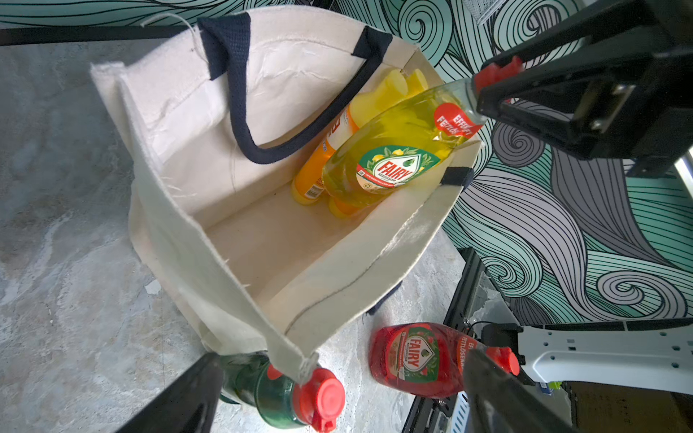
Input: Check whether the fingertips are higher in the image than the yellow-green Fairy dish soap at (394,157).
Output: No.
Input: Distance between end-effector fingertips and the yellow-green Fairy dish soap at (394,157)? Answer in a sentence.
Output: From the end effector fingertips to the yellow-green Fairy dish soap at (394,157) it is 17.9cm.
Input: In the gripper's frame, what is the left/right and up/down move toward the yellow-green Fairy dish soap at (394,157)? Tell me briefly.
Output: Shift 5.0cm to the right and 3.4cm up.
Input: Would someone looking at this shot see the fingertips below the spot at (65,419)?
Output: No.
